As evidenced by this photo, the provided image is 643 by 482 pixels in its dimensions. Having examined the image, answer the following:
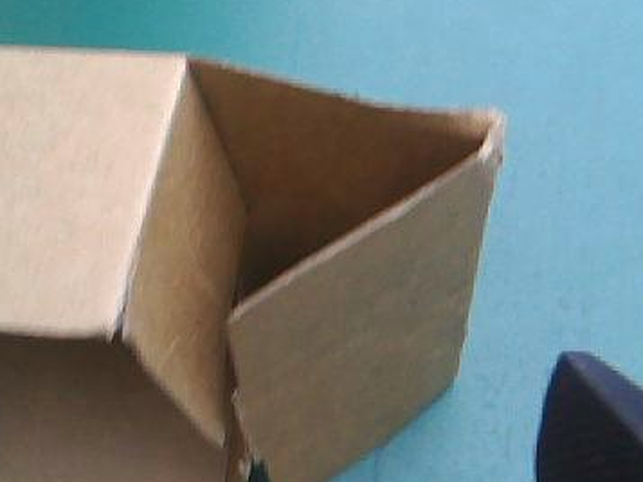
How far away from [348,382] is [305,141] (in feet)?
0.305

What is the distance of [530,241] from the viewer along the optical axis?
0.457 metres

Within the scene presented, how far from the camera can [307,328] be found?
0.937ft

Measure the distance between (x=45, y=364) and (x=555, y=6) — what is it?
342mm

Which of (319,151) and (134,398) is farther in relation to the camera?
(134,398)

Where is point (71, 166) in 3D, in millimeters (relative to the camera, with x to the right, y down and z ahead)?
(-76, -23, 265)

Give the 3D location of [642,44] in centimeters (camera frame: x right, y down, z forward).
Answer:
(17.6, -10.9, 50.0)

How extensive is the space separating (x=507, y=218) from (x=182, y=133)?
22.6 centimetres

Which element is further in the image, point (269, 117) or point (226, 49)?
point (226, 49)

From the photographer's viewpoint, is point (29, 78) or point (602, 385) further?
point (29, 78)

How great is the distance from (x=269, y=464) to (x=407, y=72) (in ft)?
0.794

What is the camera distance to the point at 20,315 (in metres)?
0.243

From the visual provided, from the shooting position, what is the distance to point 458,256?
31.4cm

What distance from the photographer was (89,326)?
243 mm

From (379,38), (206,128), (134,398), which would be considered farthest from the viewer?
(379,38)

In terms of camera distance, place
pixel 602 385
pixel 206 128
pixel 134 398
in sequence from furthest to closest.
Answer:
1. pixel 134 398
2. pixel 206 128
3. pixel 602 385

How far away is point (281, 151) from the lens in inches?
12.90

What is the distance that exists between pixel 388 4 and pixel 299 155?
22.8 cm

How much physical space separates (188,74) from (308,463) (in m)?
0.180

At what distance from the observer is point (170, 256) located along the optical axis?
0.940 feet

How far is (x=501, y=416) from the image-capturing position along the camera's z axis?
0.424 metres

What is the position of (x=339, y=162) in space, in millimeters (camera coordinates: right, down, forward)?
(7, -28, 321)

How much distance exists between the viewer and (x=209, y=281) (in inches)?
13.32
